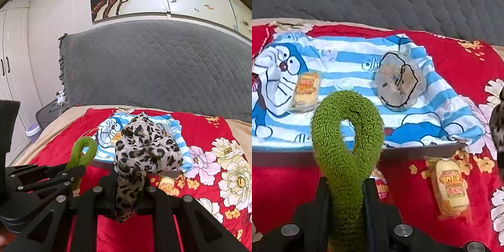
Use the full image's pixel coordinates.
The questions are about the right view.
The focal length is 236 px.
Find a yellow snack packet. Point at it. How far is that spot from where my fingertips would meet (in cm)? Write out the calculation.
Where the fingertips would meet: pixel (348, 184), depth ≈ 13.1 cm
Yellow snack packet: pixel (306, 90), depth ≈ 36.5 cm
Ahead = object depth - fingertip depth = 36.5 - 13.1 = 23.4 cm
Right of the fingertips ≈ -6.7 cm
Down from the fingertips ≈ -8.7 cm
Total distance = sqrt(ahead^2 + right^2 + down^2) = sqrt(23.4^2 + (-6.7)^2 + (-8.7)^2) = 25.8 cm
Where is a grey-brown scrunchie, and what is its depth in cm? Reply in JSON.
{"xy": [399, 84], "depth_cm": 38.5}
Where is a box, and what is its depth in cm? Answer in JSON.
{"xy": [284, 158], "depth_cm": 29.1}
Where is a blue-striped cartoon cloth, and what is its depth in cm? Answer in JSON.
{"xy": [353, 76], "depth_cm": 43.6}
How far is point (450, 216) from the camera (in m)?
0.26
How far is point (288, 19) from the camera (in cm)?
59.1
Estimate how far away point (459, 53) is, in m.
0.53
